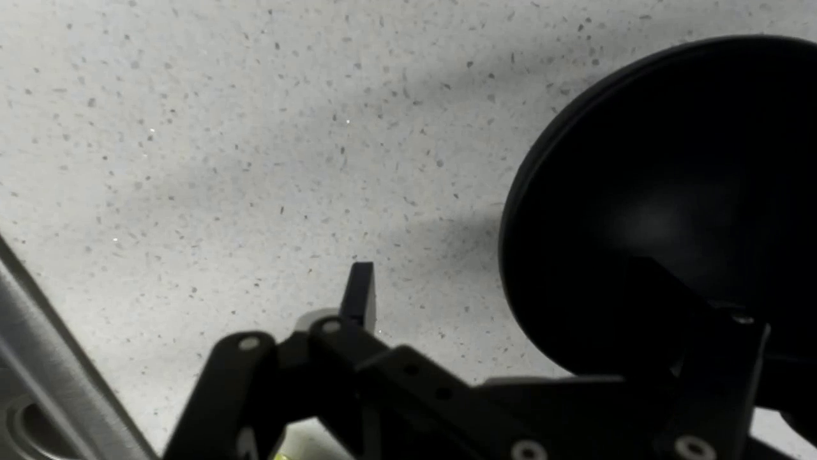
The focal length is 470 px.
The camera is 19.0 cm above the counter.
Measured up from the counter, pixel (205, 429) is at 13.3 cm.
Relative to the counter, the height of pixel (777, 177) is 3.9 cm.
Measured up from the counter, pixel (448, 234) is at 0.0 cm.
